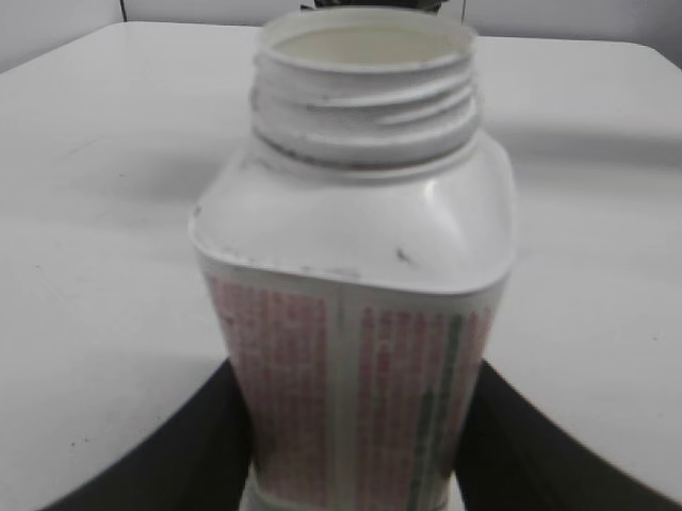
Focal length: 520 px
- Depth-wise, the point at 169,167 or the point at 515,361: which comes first?
Options: the point at 169,167 | the point at 515,361
- the point at 515,361
- Depth-wise, the point at 528,468 or the point at 517,350: which comes first?
Options: the point at 528,468 | the point at 517,350
- the point at 528,468
- Depth-wise, the point at 62,122 or the point at 612,194: which comes first?
Options: the point at 612,194 | the point at 62,122
- the point at 612,194
- What depth would a depth sensor at the camera report for the point at 631,161?
Options: 17.9cm | 53.7cm | 31.0cm
- 31.0cm
- How far is it from the point at 169,167 over to the point at 517,350?
Options: 21.4cm | 11.0cm | 41.7cm
- 21.4cm
- How much distance lies between the point at 631,161 and the point at 62,122, point to point?
Options: 75.6cm | 36.1cm
- 36.1cm
